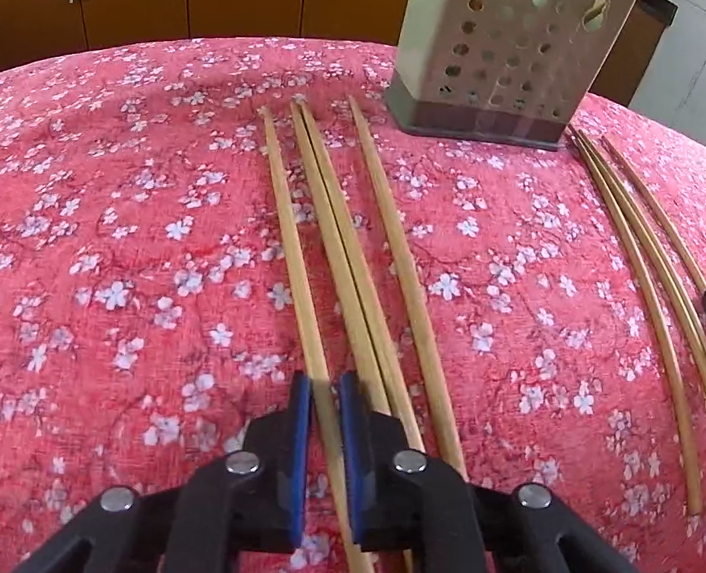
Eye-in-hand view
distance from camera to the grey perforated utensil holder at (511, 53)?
Looks like 19.0 centimetres.

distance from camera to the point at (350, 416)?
Looks like 9.7 centimetres.

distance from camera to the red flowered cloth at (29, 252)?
Looks like 13.6 centimetres.

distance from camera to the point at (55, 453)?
Looks like 9.5 centimetres.

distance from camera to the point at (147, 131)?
Looks like 19.2 centimetres.

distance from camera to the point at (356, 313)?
Looks like 14.2 centimetres.

